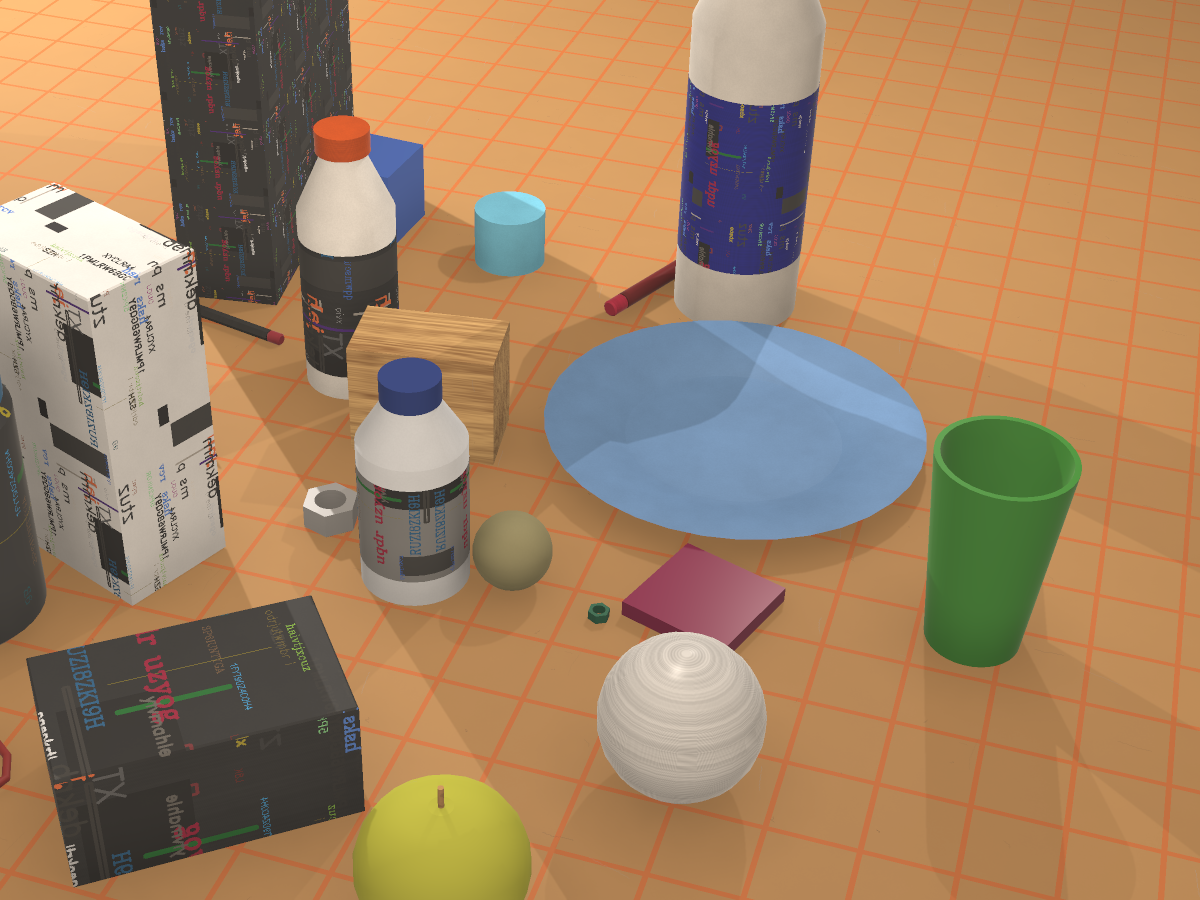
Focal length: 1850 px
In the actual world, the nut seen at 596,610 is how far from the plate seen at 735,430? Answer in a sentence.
Between the nut seen at 596,610 and the plate seen at 735,430, the distance is 17.3 cm.
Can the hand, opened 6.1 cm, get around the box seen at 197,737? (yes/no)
no
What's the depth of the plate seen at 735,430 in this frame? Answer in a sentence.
The distance between the lens and the plate seen at 735,430 is 103.4 cm.
